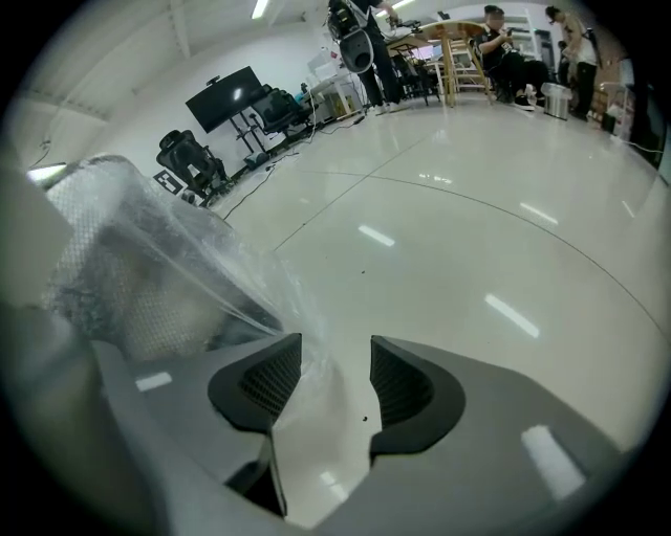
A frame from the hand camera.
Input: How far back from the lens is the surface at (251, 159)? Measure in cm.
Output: Around 220.8 cm
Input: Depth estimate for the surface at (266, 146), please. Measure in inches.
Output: Around 101.0 in
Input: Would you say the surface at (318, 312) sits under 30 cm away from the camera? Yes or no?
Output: Yes
